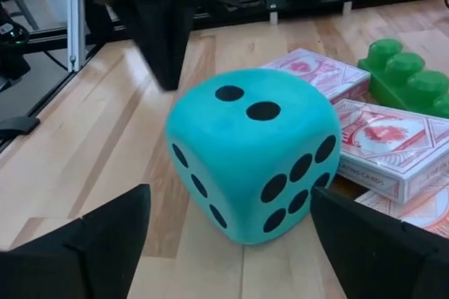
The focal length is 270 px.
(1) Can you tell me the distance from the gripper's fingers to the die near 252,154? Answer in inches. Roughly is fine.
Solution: It measures 1 inch.
